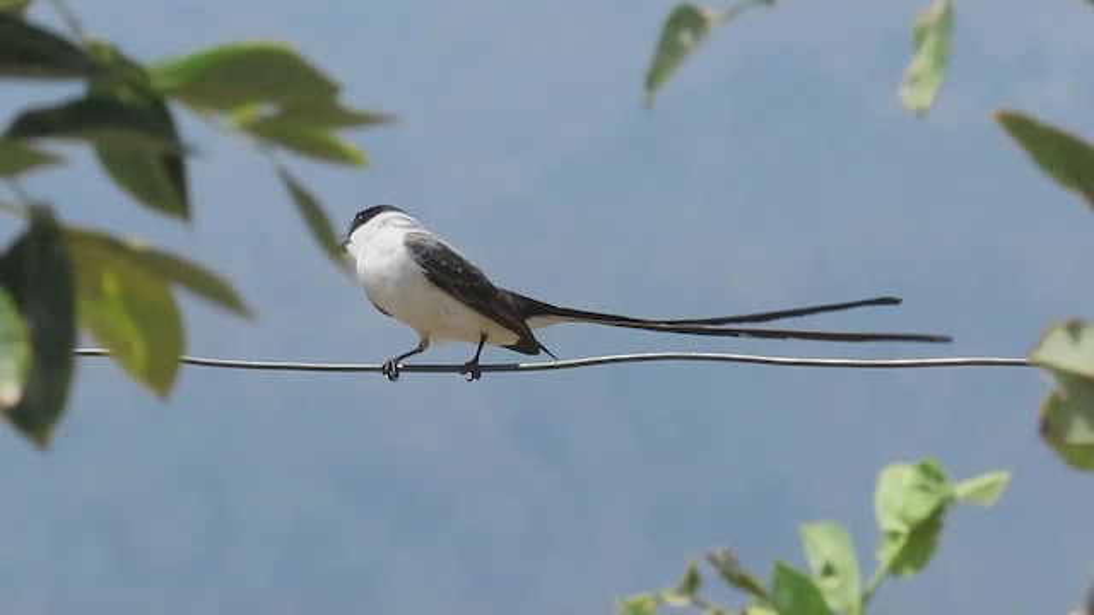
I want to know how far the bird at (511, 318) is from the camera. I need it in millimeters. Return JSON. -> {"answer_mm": 1427}
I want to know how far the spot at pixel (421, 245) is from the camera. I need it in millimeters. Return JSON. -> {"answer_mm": 1474}
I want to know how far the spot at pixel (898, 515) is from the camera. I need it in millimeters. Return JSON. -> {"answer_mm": 744}
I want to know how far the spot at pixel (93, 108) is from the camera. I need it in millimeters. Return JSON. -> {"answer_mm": 613}
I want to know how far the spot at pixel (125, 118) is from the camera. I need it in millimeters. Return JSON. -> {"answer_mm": 612}
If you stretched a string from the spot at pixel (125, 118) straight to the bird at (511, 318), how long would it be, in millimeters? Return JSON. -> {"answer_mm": 821}
